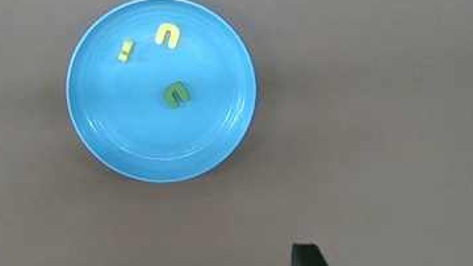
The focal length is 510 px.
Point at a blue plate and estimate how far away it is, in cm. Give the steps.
Pixel: (93, 123)
Endpoints: (66, 90), (256, 90)
Size in the image = 256 − 66 = 190 px
True size ≈ 19.8 cm
Distance = focal length × true size / size in the image = 510 × 19.8 / 190 = 53.1 cm
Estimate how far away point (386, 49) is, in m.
0.55
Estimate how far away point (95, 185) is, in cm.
57.3
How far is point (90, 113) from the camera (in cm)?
54.5
